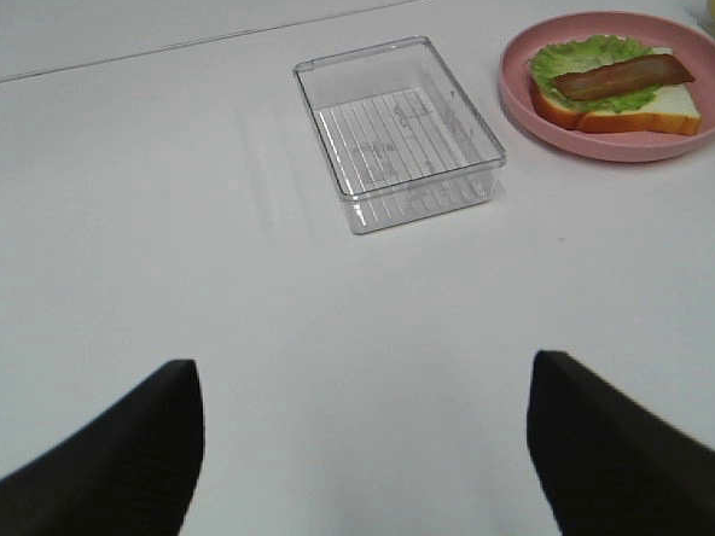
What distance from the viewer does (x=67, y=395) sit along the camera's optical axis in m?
0.406

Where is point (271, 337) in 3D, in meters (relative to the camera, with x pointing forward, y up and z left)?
(0.423, -0.049, 0.061)

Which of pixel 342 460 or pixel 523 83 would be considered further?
pixel 523 83

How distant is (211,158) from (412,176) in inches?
7.32

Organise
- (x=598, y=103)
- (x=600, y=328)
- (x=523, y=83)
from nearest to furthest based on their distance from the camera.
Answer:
(x=600, y=328) → (x=598, y=103) → (x=523, y=83)

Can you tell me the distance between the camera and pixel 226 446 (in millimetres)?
376

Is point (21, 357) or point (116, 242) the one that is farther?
point (116, 242)

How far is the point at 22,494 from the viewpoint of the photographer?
7.4cm

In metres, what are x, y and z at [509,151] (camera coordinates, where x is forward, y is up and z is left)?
(0.526, 0.104, -0.135)

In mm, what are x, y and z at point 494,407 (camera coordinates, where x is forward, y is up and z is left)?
(380, -87, -86)

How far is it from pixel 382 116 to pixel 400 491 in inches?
13.80

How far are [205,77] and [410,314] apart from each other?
1.210 ft

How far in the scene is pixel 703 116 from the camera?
52.6cm

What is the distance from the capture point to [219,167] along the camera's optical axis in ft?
1.769

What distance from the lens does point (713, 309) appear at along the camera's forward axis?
1.354 ft

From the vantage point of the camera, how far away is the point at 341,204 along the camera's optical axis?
50.0 centimetres

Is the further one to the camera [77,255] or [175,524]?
[77,255]

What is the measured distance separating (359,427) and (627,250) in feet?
0.794

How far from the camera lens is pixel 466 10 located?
0.678 metres

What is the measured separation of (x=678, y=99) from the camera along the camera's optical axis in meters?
0.514

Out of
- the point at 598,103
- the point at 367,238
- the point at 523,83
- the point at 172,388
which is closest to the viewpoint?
the point at 172,388

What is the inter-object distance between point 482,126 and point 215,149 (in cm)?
24.6

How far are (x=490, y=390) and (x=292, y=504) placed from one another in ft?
0.458
